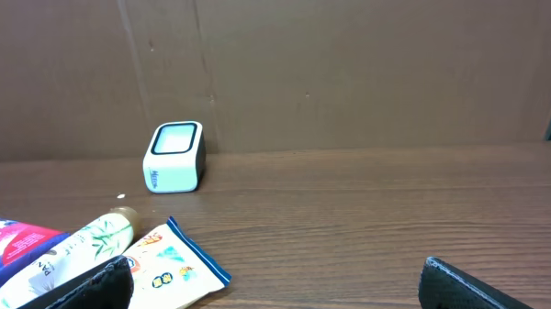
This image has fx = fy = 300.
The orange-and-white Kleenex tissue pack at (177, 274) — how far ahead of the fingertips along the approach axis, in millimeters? The orange-and-white Kleenex tissue pack at (177, 274): 151 millimeters.
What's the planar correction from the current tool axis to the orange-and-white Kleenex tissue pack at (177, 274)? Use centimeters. Move 9.7 centimeters to the left and 15.2 centimeters down.
